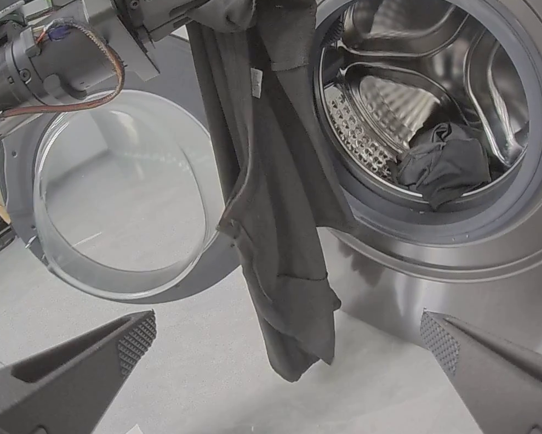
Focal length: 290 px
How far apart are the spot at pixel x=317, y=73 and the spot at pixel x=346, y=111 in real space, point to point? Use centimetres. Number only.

25.9

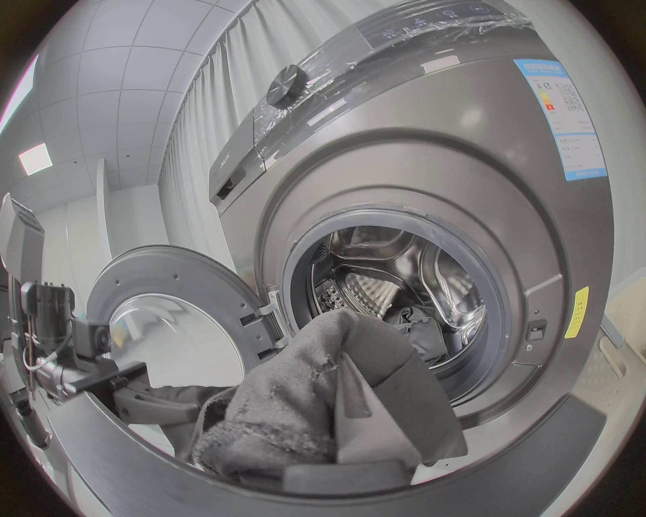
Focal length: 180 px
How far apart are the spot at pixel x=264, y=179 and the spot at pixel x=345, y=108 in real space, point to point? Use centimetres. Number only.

14.6

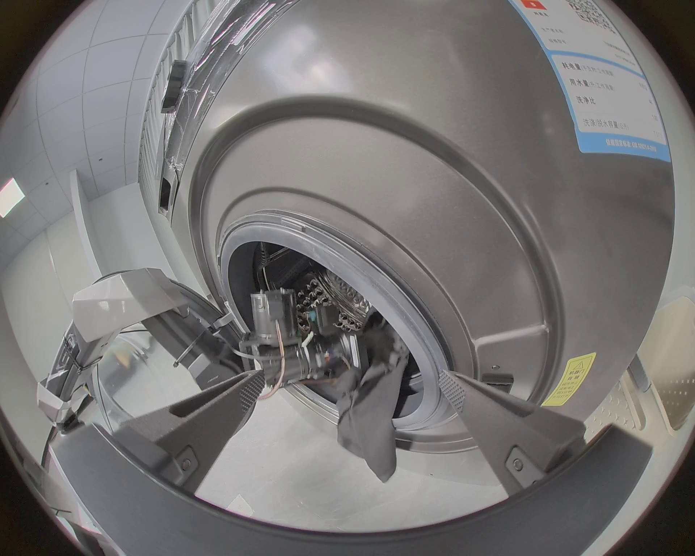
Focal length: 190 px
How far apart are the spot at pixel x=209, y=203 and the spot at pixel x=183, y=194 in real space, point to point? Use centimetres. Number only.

6.3

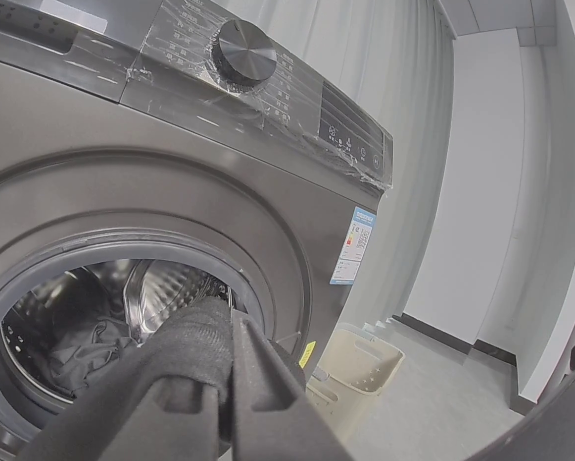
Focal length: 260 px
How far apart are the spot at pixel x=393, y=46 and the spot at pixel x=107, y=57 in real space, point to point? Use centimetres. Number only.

172.6

